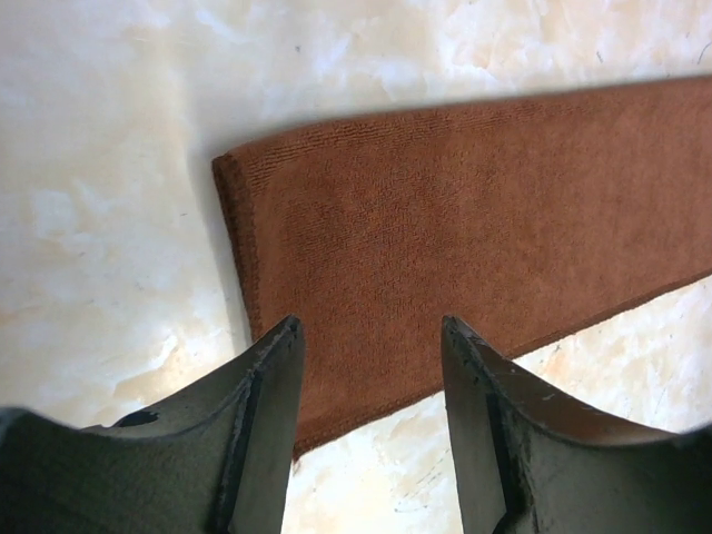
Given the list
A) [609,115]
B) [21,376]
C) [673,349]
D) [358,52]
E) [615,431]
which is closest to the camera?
[615,431]

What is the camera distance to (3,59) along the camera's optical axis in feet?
0.502

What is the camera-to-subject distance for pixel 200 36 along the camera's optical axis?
176mm

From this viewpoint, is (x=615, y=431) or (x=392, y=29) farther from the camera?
(x=392, y=29)

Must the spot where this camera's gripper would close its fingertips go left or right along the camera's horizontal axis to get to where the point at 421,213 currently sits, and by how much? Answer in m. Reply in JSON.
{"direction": "right", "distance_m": 0.026}

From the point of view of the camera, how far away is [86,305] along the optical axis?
0.583 ft

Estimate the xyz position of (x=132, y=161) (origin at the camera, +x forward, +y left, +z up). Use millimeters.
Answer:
(174, 80, 38)

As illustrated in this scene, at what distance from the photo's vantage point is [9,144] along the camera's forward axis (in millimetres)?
158

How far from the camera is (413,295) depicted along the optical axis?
9.38 inches

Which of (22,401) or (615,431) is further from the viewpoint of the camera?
(22,401)

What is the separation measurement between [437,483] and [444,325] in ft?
0.583

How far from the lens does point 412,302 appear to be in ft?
0.785

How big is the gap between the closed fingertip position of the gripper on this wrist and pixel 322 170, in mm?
81

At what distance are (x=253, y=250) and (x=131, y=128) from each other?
0.062 m

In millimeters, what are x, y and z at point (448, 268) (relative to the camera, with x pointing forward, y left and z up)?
(244, -48, -1)

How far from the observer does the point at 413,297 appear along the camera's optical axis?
238mm

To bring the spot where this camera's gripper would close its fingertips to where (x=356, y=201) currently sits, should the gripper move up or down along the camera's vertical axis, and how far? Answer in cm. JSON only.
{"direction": "up", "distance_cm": 4.8}

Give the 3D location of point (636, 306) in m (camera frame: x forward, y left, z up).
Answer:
(0.333, -0.200, -0.028)

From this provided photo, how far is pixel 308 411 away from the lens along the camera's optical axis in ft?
0.741

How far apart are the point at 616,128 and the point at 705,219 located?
0.425ft

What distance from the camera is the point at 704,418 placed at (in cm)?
41.7

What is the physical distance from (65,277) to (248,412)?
127 mm

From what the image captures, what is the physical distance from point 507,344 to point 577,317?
0.059 m

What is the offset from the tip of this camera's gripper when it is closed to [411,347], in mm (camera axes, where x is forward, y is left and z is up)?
(96, -23, -22)

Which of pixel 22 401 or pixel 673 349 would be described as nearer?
pixel 22 401

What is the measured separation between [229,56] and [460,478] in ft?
0.537

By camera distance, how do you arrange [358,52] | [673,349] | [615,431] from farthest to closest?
[673,349], [358,52], [615,431]
